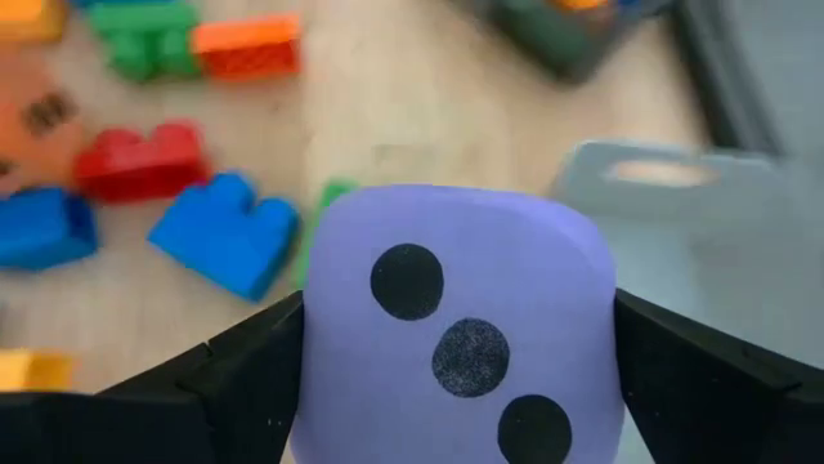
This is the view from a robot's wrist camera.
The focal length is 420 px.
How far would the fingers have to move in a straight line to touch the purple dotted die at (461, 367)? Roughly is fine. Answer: 2 centimeters.
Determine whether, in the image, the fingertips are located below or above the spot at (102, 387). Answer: Above.
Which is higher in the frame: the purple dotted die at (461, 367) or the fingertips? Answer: The fingertips.
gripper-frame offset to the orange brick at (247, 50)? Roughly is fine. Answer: 12 centimeters to the left / 7 centimeters up / 19 centimeters forward.
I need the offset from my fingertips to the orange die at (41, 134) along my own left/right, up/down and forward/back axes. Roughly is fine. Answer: 20 centimeters to the left / 3 centimeters up / 12 centimeters forward.
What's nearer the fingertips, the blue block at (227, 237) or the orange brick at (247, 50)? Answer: The blue block.
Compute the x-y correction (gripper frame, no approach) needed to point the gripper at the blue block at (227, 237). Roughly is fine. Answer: 11 centimeters to the left / 2 centimeters down.
